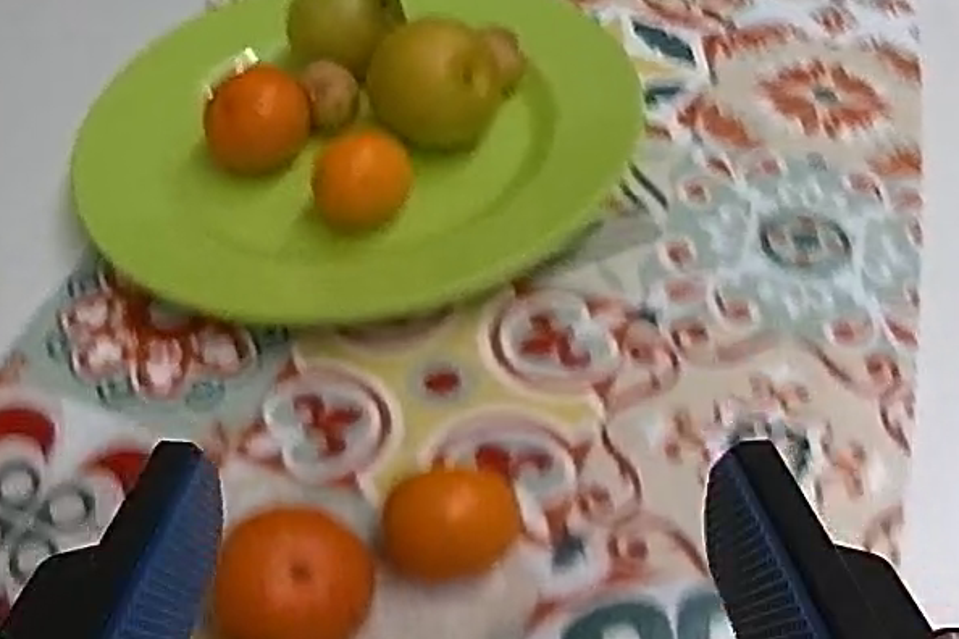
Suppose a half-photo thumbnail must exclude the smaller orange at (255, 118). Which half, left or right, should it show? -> Right
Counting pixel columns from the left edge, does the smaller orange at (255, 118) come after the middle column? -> No
